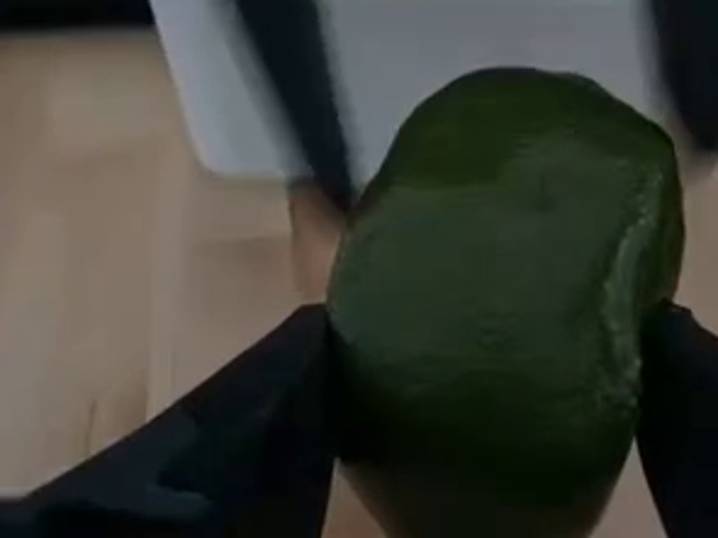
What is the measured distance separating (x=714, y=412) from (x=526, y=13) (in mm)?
194

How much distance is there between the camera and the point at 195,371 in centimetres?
23.4

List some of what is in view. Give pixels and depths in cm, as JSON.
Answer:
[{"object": "dark green fruit", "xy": [502, 315], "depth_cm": 9.3}]

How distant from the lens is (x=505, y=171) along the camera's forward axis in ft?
0.328

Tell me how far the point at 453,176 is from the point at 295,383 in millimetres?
36

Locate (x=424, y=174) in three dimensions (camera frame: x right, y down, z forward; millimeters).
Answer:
(9, -13, 103)

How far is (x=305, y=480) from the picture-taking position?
85 millimetres

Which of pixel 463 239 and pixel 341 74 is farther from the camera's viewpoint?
pixel 341 74

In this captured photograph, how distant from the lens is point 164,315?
251 millimetres

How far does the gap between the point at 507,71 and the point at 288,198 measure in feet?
0.604

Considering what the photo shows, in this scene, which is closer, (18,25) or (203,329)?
(203,329)

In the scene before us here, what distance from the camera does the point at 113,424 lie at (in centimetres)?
22.2

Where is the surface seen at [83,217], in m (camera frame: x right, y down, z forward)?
(-0.096, -0.019, 0.284)

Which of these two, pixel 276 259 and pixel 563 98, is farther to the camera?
pixel 276 259

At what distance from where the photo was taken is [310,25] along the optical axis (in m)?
0.116

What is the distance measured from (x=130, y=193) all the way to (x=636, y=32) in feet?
0.615

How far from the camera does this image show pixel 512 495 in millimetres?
94

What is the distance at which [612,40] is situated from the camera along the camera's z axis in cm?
25.2
